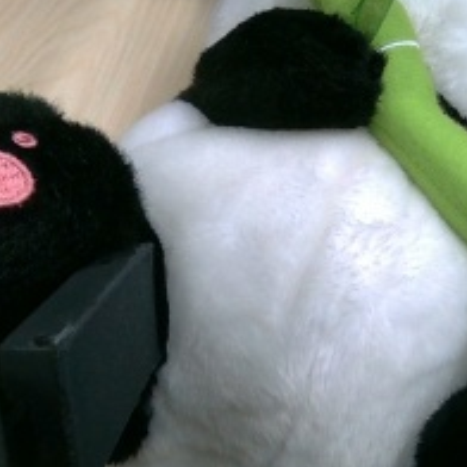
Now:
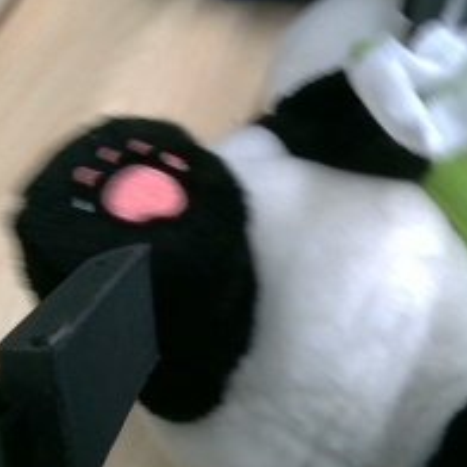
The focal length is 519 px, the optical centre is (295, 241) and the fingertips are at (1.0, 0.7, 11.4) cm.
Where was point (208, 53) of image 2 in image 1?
[173, 21]
